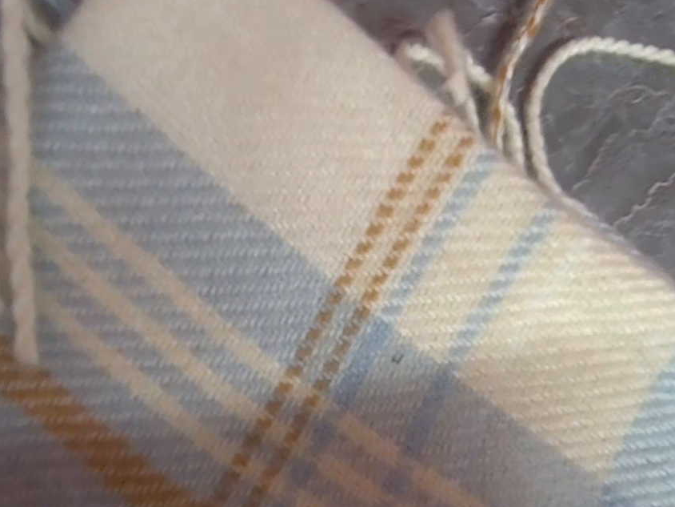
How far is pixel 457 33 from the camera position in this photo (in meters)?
0.145

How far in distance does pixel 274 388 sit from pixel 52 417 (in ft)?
0.134

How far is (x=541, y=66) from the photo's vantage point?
0.148 metres

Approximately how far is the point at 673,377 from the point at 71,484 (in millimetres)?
122

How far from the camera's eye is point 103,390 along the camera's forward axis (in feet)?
0.314

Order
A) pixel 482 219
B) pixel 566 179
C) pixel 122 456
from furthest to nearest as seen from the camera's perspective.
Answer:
pixel 566 179
pixel 482 219
pixel 122 456

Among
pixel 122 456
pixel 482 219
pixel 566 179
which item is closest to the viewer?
pixel 122 456

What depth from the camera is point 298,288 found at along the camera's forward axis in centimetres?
10.1

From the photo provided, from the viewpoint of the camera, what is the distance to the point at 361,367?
10.1 centimetres

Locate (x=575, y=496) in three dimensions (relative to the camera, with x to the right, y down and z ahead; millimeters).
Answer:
(47, 45, 102)

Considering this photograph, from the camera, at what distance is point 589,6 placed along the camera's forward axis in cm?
15.6

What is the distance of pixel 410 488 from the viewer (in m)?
0.099

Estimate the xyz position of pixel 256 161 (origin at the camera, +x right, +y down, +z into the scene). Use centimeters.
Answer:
(-1.5, -1.5, 10.3)

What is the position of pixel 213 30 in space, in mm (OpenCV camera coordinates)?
(-24, -39, 109)

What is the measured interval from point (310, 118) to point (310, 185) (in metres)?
0.013

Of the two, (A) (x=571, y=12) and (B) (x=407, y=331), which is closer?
(B) (x=407, y=331)

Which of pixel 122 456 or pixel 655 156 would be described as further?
pixel 655 156

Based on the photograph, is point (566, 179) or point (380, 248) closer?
point (380, 248)

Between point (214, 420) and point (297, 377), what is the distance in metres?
0.017

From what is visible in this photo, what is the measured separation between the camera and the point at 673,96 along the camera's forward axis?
0.154 m

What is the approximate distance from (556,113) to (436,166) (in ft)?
0.158

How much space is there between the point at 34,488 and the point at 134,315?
0.034 metres

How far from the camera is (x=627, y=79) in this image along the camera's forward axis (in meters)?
0.152
